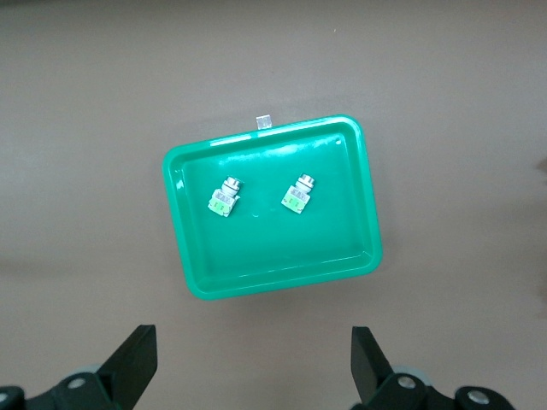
Q: Is the green tray at pixel [265, 248] less than 30 cm from the gripper's fingertips?
A: No.
